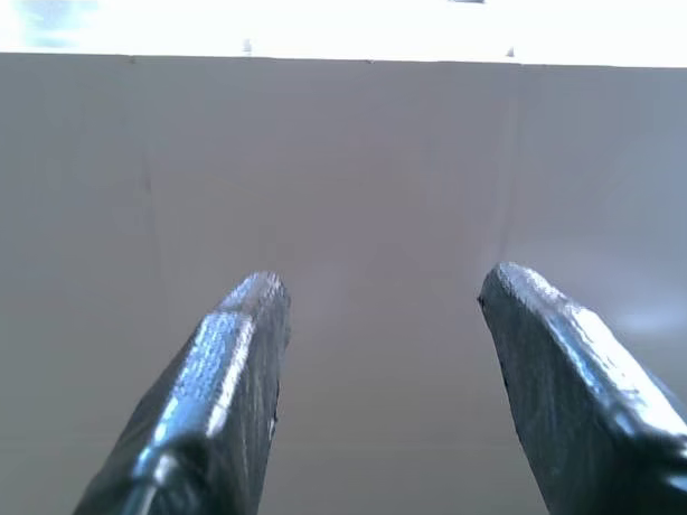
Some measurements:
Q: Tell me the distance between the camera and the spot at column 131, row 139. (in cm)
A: Around 23.7cm
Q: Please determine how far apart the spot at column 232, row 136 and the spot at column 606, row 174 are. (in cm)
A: Around 19.8cm
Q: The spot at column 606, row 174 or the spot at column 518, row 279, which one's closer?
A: The spot at column 518, row 279
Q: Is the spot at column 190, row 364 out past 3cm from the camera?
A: Yes
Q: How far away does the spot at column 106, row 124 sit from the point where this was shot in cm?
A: Around 23.4cm
